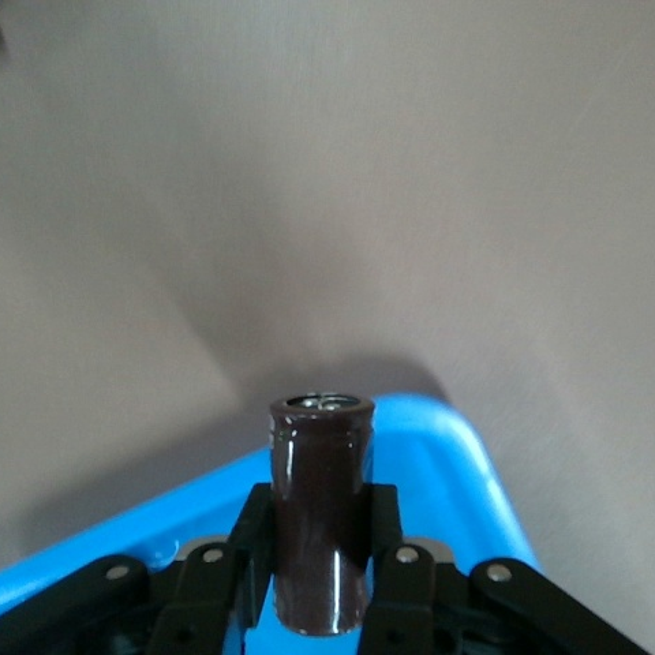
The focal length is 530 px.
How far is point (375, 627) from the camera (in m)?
0.087
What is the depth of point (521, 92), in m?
0.212
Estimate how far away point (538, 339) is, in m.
0.232
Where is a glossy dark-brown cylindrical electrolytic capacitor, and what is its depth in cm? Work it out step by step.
Location: (319, 430)
Edges: (276, 514), (369, 514)
Apparent span = 369 - 276 = 93 px
True span ≈ 2.5 cm
Distance = focal length · true span / apparent span = 530 · 2.5 / 93 = 14.2 cm
